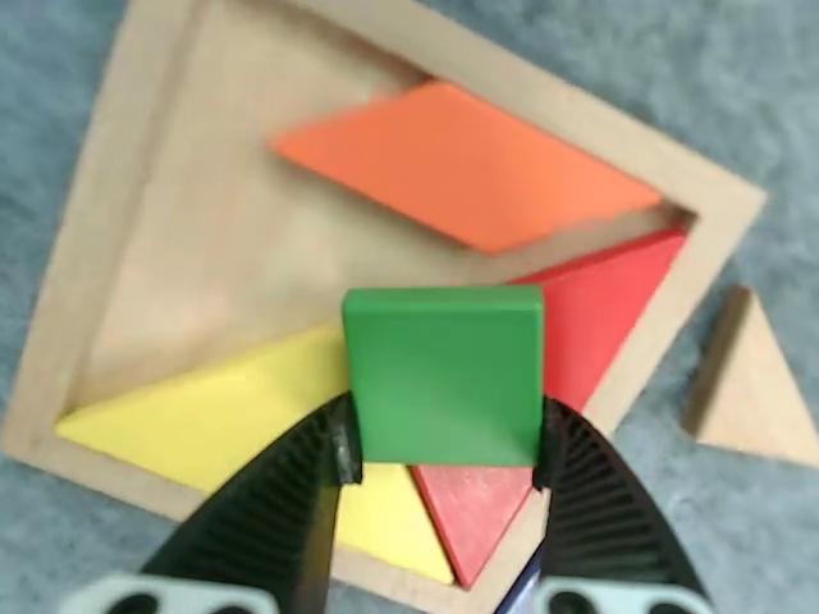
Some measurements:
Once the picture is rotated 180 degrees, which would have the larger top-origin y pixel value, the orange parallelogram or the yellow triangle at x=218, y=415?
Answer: the orange parallelogram
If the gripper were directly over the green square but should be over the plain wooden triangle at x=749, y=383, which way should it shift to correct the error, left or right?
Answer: right
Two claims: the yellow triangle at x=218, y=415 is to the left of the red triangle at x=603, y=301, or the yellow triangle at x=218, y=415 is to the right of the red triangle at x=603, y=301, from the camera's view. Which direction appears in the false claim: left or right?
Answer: right
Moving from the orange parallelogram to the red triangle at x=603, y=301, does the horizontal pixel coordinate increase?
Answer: yes
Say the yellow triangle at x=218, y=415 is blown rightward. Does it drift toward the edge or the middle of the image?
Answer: the middle
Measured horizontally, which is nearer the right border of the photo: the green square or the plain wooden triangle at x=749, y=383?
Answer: the plain wooden triangle
